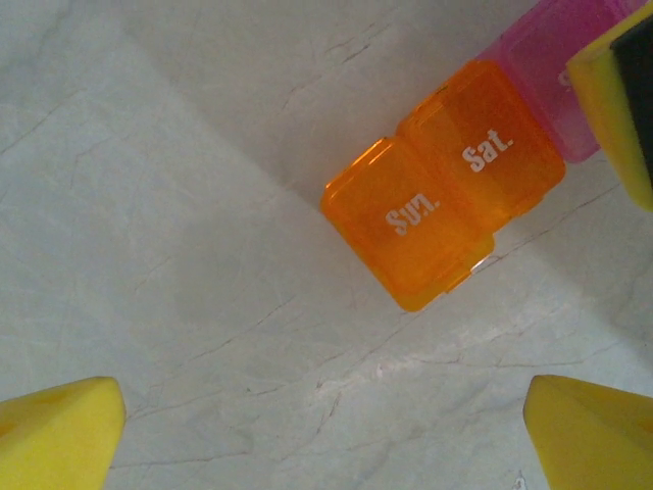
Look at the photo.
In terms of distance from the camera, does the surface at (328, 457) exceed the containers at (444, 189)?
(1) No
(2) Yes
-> 2
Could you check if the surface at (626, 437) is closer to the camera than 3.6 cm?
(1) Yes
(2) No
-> 2
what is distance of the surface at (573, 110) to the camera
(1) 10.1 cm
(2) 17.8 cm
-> 1
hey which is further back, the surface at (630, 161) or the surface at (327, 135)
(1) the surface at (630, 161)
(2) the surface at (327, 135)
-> 2
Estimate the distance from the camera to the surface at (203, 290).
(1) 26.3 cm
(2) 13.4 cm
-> 2
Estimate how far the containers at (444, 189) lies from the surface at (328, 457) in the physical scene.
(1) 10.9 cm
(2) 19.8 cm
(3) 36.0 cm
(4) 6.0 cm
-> 1
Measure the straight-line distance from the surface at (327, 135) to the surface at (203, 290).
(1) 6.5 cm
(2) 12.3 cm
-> 1
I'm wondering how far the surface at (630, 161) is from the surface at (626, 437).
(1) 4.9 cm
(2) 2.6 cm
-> 1
